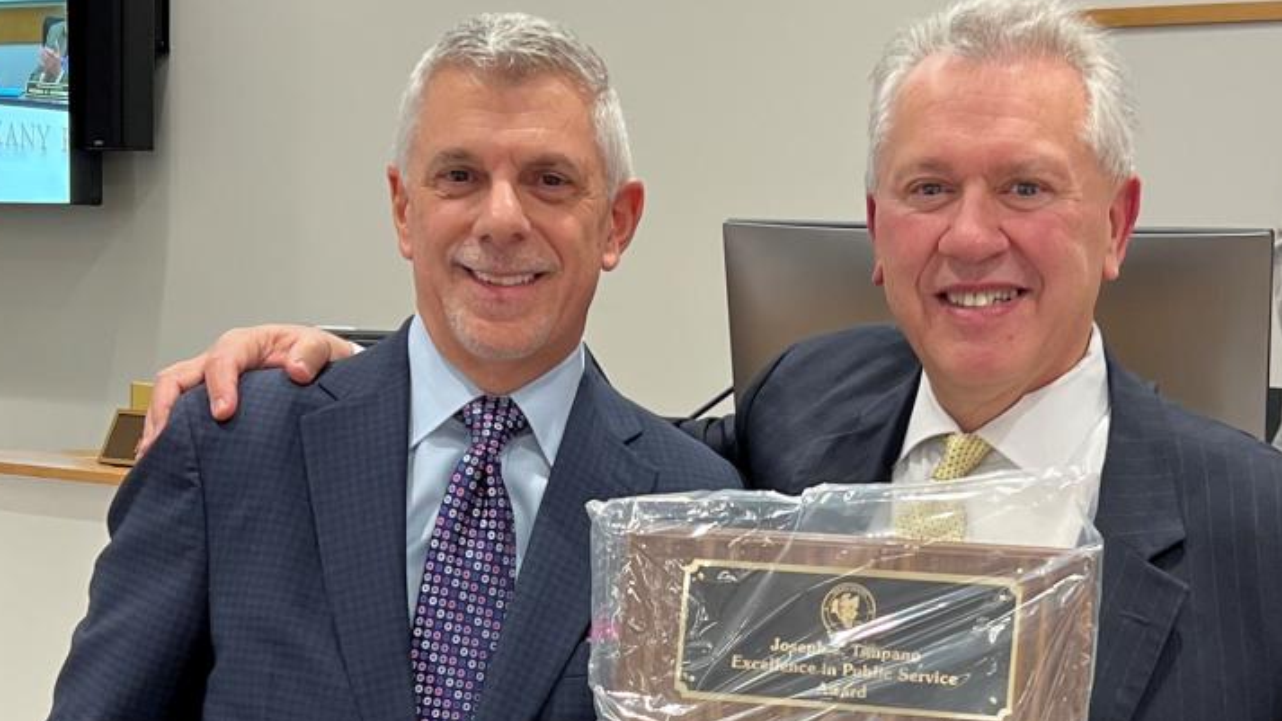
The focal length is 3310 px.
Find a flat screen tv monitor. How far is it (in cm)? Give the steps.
Position in the image: (1139, 313)
Opposite edges: (725, 275), (1268, 328)
Span in pixels = √((1268 − 725)² + (328 − 275)²) = 546 px
True span ≈ 46.1 cm
Distance from the camera = focal length × true span ÷ span in pixels = 3310 × 46.1 ÷ 546 = 279.5 cm
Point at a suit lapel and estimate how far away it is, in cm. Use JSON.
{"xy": [373, 554], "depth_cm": 233.9}
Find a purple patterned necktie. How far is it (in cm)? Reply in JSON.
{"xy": [464, 619], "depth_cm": 234.9}
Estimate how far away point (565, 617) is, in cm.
232.3
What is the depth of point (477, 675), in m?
2.34
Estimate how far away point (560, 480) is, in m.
2.36
